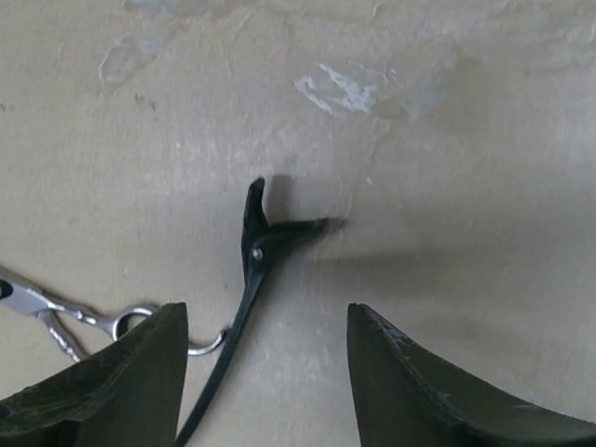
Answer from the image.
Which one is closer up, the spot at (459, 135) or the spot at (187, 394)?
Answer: the spot at (459, 135)
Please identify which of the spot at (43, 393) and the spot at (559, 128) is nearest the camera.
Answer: the spot at (43, 393)
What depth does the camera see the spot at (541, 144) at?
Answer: roughly 15.3 cm
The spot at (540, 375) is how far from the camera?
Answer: roughly 16.3 cm
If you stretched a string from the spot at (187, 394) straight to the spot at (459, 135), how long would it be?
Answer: roughly 13.1 cm
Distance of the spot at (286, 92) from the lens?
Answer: roughly 17.2 cm
